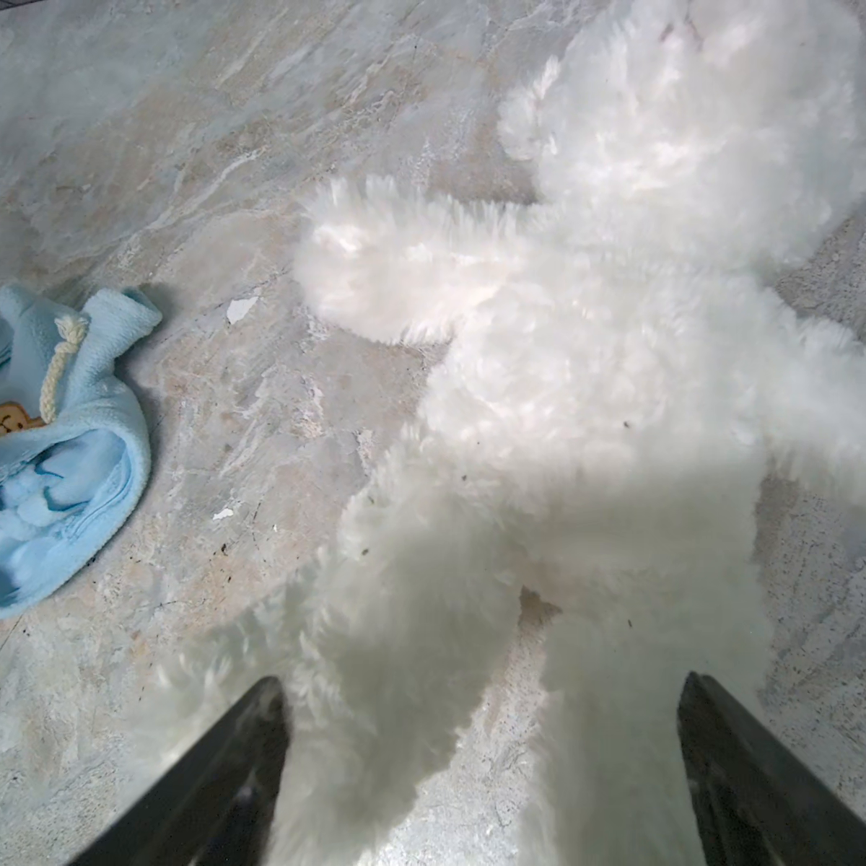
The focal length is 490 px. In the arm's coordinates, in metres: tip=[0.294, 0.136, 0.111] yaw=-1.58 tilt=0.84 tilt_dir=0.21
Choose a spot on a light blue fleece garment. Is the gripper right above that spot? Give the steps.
Light blue fleece garment: at (30, 497)
Going straight down, the gripper lands at: (540, 658)
Error right in the image ≈ -0.264 m
Error up in the image ≈ 0.072 m
Image right, in the arm's axes = (cos(yaw), sin(yaw)) = (cos(-1.58), sin(-1.58)) = (-0.009, -1.000)
Image up, in the arm's axes = (-sin(yaw), cos(yaw)) = (1.000, -0.009)
Move = error right × image right + error up × image up = -0.264 × (-0.009, -1.000) + 0.072 × (1.000, -0.009) = (0.074, 0.263) m
Goal = tip + move = (0.294, 0.136) + (0.074, 0.263) = (0.368, 0.399) m
Distance to move = √(0.074² + 0.263²) = 0.273 m
Lined up (within 0.02 m)? 0.273 ≥ 0.02, so no
